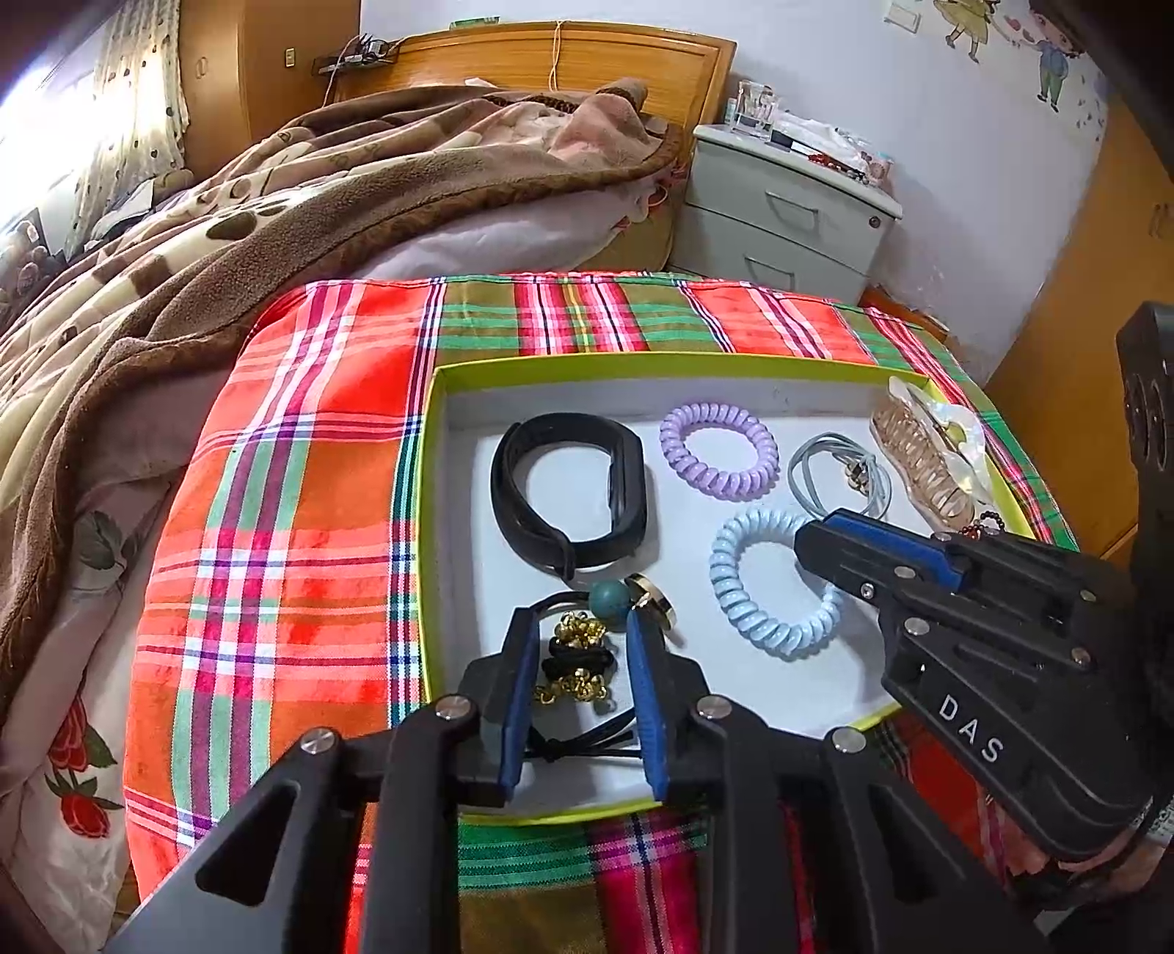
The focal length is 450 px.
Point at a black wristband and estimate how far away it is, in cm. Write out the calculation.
Pixel: (536, 541)
Endpoints: (491, 503), (645, 489)
Span in the image = √((645 − 491)² + (503 − 489)²) = 155 px
Actual span ≈ 5.1 cm
Depth = focal length × actual span / span in the image = 450 × 5.1 / 155 = 14.8 cm
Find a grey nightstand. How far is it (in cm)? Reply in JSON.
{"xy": [768, 216], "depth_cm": 65.3}
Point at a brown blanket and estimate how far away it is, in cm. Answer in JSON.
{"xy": [356, 177], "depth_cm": 32.6}
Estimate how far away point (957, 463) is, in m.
0.15
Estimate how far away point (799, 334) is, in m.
0.26
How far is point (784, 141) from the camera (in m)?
0.64
